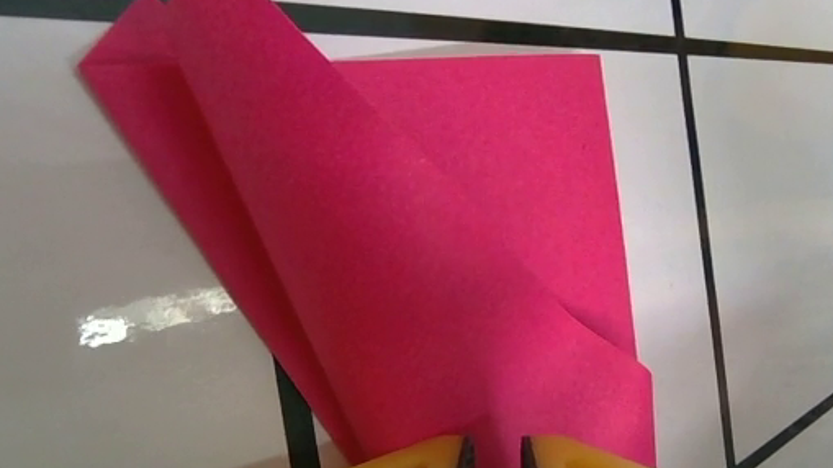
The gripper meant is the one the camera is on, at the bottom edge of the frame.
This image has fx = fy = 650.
> Say the depth of the pink paper sheet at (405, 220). Give it in inches. Digits only.
3.2
> Which way is the pink paper sheet from the fingertips, left or right, and how far (inches)? Digits only. Use signs: + is left.
+0.5
> Robot, how far up or down in your own frame do you need to shift to line up with the pink paper sheet (inches)? Digits only. Use signs: + is up.
+1.4
